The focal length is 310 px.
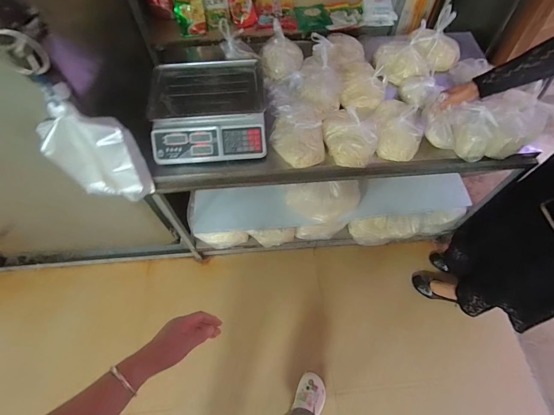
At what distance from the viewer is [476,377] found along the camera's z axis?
3.897 feet

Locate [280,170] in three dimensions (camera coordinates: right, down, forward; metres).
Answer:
(0.010, -0.114, 0.964)

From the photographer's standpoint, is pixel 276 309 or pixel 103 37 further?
pixel 276 309

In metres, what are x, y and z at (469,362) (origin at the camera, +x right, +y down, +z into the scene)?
(0.755, 0.609, 1.212)

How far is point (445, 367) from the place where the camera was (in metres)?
1.228

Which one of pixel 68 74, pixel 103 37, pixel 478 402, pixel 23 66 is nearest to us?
pixel 23 66

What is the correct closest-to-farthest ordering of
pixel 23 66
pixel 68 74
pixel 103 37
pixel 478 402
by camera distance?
pixel 23 66 → pixel 68 74 → pixel 103 37 → pixel 478 402

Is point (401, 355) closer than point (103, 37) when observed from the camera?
No

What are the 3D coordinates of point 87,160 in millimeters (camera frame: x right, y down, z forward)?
(-515, -127, 839)

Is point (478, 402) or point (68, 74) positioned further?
point (478, 402)

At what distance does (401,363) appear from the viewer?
1.271 metres

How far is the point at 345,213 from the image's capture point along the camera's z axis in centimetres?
125.4

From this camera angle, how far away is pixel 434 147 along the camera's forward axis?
0.935m

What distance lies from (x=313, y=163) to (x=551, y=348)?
126.2 cm

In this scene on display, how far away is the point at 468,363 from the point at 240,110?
1277 mm

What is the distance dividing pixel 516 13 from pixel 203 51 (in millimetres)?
1353

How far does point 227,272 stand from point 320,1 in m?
1.288

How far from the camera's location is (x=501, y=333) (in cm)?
121.6

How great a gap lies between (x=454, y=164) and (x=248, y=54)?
0.777 m

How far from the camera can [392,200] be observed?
4.208 feet

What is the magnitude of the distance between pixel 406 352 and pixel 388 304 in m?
0.199

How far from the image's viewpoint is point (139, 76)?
1198 millimetres

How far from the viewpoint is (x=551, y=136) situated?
5.939 feet
